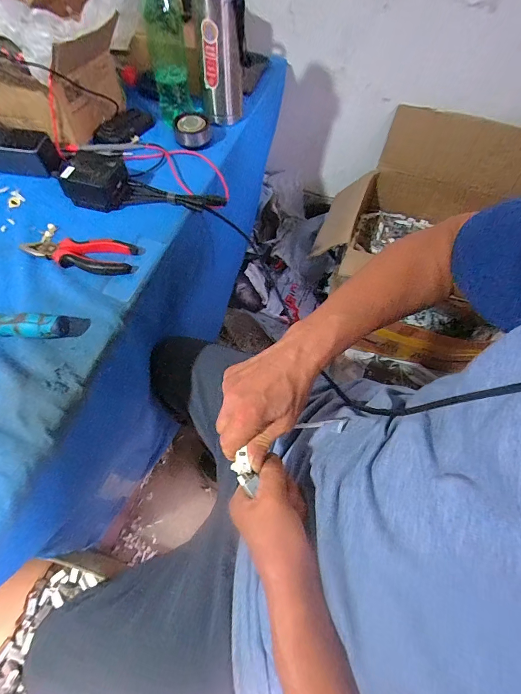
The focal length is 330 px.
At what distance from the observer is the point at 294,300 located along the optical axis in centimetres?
111.3

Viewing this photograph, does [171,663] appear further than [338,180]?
No

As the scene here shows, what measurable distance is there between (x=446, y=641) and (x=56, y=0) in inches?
42.53

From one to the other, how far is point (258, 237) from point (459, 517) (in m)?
0.944

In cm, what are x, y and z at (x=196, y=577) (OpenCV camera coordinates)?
(-7.3, 26.3, 37.8)

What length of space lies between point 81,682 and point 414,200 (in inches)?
45.56

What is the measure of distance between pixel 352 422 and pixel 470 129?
2.548 feet

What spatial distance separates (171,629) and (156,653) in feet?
0.087

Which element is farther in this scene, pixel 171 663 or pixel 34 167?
pixel 34 167

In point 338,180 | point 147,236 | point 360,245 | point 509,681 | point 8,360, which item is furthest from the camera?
point 338,180

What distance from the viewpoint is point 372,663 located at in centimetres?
22.9

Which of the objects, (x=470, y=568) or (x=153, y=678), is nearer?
(x=470, y=568)

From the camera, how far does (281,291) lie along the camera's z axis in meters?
1.118

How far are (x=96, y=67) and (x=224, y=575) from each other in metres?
0.773

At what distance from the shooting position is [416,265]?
0.340 metres

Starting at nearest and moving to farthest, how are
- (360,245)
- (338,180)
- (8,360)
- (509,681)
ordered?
(509,681) → (8,360) → (360,245) → (338,180)

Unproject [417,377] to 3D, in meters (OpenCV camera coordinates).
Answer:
(0.508, 0.100, 1.074)

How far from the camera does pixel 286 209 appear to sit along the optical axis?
3.331 feet

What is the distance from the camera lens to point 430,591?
221 millimetres

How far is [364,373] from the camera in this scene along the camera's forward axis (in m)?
1.090

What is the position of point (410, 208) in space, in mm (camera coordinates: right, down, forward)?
(432, -400, 955)

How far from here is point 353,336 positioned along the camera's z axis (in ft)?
1.088

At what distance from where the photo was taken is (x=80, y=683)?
0.376 m
